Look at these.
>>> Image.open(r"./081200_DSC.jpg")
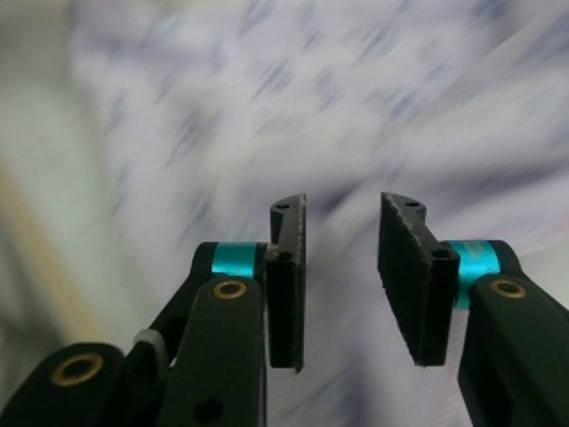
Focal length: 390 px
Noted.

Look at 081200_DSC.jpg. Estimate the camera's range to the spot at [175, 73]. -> 25.7 centimeters
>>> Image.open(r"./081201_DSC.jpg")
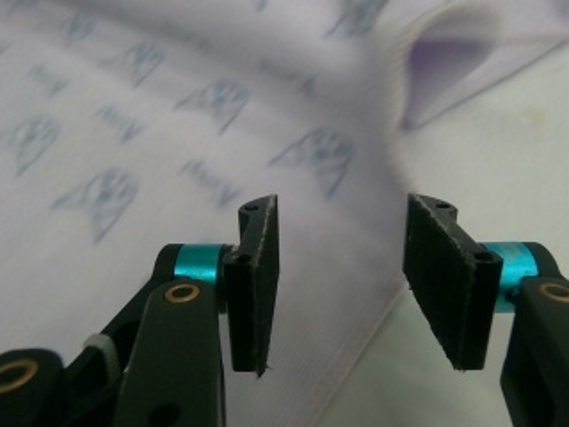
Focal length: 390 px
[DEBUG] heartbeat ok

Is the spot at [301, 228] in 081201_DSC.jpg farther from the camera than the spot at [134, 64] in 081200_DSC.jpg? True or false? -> false
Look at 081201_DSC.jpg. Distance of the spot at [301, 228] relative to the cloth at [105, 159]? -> 8.8 centimeters
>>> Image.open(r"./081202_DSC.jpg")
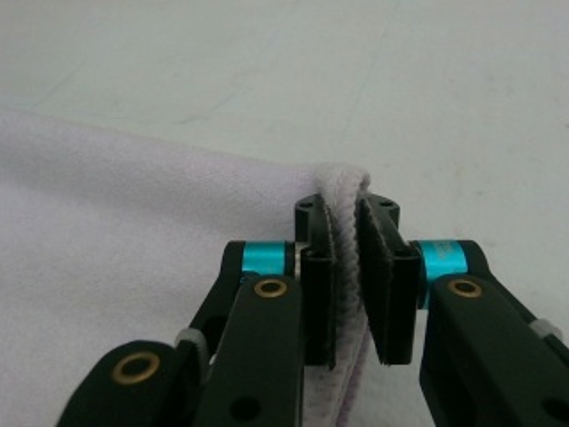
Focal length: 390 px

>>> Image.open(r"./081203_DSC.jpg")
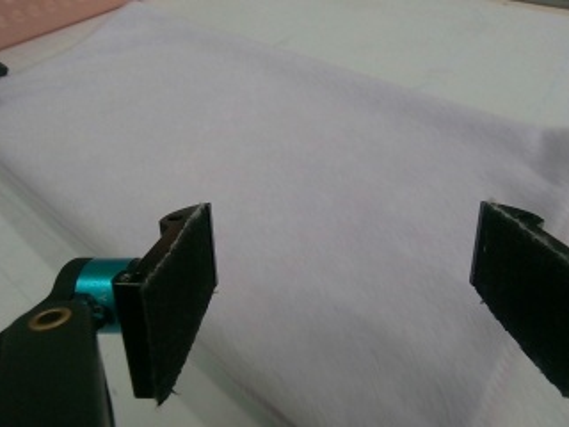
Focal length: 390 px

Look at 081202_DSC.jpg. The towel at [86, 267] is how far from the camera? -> 16.5 centimeters
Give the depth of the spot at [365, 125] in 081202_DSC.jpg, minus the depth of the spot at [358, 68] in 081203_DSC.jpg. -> -10.1 centimeters
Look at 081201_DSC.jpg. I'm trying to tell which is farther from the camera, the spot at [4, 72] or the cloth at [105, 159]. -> the spot at [4, 72]
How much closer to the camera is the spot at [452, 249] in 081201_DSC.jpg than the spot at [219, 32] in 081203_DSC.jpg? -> 28.2 centimeters
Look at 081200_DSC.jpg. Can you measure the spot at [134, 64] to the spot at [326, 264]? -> 19.7 centimeters
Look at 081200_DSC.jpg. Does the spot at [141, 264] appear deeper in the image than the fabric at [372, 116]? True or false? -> false
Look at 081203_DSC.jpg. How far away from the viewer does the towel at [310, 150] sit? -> 22.6 centimeters
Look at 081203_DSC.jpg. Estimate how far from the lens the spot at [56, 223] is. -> 20.3 centimeters
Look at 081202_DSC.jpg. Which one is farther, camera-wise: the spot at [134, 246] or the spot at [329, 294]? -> the spot at [134, 246]
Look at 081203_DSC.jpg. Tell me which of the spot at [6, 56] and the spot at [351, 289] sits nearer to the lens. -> the spot at [351, 289]
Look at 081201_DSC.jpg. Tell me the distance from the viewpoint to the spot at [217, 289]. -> 7.7 centimeters
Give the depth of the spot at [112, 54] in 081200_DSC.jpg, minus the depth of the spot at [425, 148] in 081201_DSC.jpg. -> 13.0 centimeters
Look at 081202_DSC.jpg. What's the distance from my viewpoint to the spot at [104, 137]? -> 17.2 centimeters
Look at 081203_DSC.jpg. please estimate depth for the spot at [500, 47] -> 29.4 centimeters
